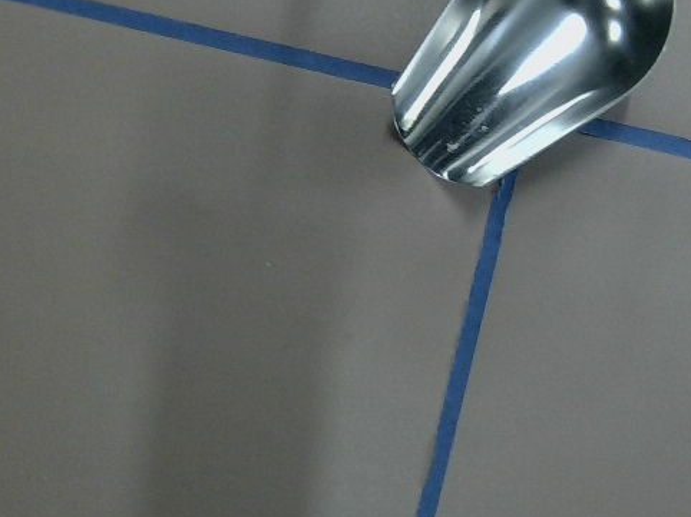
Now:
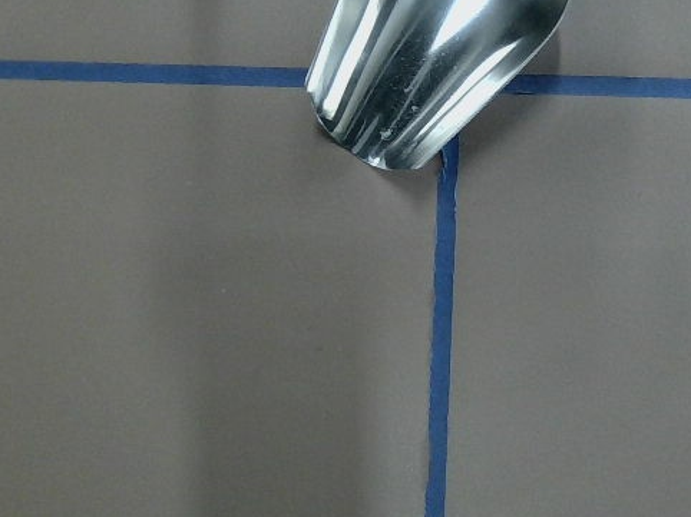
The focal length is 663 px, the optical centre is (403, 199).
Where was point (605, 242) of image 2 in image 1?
[634, 287]
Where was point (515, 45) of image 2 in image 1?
[595, 91]
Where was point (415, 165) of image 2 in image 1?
[477, 183]
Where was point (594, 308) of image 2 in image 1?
[612, 346]
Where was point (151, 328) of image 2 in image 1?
[193, 287]
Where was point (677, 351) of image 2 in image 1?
[679, 399]
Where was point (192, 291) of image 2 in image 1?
[239, 260]
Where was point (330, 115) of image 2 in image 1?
[409, 122]
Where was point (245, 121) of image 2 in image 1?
[321, 108]
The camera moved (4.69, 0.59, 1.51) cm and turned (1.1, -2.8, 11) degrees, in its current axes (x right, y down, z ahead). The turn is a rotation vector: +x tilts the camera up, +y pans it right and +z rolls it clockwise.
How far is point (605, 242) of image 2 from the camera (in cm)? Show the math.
Match in image 1: (634, 287)
Lens distortion: small
Without the rotation = (634, 287) rotated by (-1.1, 2.8, -11) degrees = (686, 252)
Shift in x = 686 − 605 = 81 px
Pixels from centre = 686 − 403 = 283 px
Depth = (focal length × move right − pixels from centre × move ahead) / shift = (663 × 4.69 − 283 × 1.51) / 81 = (3109.47 − 427.33) / 81 = 2682.14 / 81 = 33.1 cm
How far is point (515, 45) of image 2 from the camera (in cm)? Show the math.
Match in image 1: (595, 91)
Lens distortion: small
Without the rotation = (595, 91) rotated by (-1.1, 2.8, -11) degrees = (606, 64)
Shift in x = 606 − 515 = 91 px
Pixels from centre = 606 − 403 = 203 px
Depth = (focal length × move right − pixels from centre × move ahead) / shift = (663 × 4.69 − 203 × 1.51) / 91 = (3109.47 − 306.53) / 91 = 2802.94 / 91 = 30.8 cm
